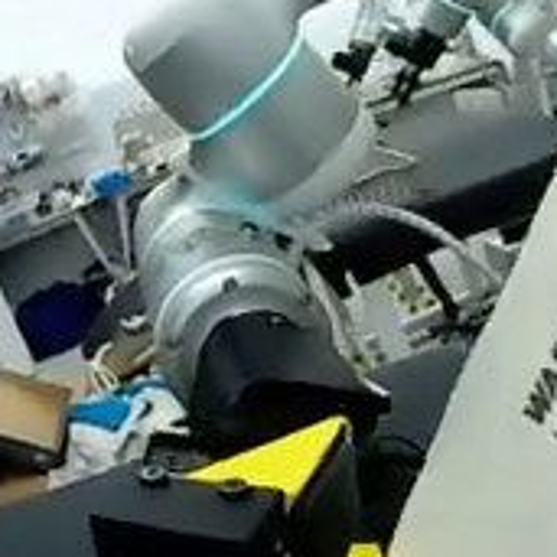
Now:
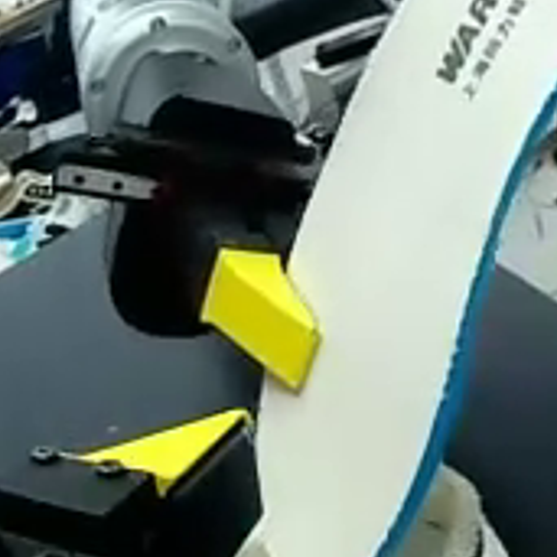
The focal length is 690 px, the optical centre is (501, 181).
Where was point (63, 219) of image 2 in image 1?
hidden
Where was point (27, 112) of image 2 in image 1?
hidden
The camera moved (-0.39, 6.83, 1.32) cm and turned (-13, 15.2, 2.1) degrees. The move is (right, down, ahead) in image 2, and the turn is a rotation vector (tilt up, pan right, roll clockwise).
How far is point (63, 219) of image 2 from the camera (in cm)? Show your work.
Same point in image 1: hidden, so can't triangulate
Estimated depth ~ 100.4 cm
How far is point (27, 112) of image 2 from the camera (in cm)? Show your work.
Same point in image 1: hidden, so can't triangulate
Estimated depth ~ 116.0 cm
